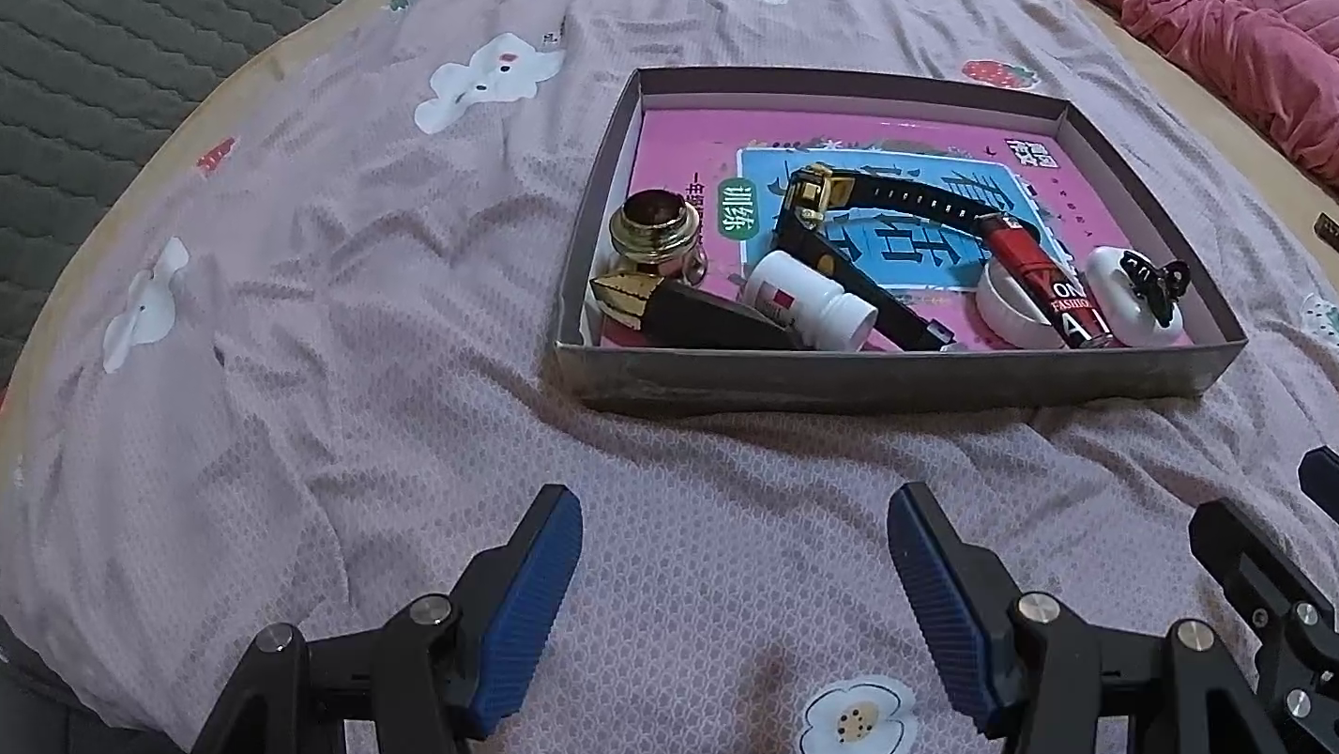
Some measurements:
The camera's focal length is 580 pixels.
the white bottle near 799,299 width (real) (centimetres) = 2.3
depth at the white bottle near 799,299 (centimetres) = 20.7
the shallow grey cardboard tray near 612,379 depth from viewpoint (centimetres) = 19.3
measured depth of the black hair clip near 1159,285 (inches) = 8.1
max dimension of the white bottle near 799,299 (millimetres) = 49
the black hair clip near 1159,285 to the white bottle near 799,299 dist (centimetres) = 16.5
